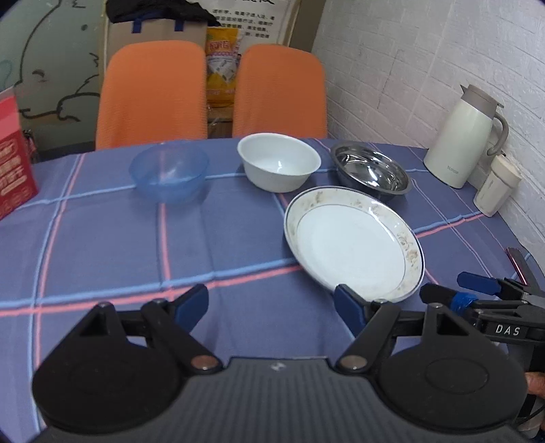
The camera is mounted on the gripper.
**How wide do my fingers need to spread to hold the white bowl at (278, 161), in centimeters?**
11 centimeters

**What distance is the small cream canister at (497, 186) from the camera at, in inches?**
16 inches

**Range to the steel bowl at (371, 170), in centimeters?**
41 centimeters

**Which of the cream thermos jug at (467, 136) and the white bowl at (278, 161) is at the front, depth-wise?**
The white bowl

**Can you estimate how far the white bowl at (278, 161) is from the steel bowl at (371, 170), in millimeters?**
162 millimeters

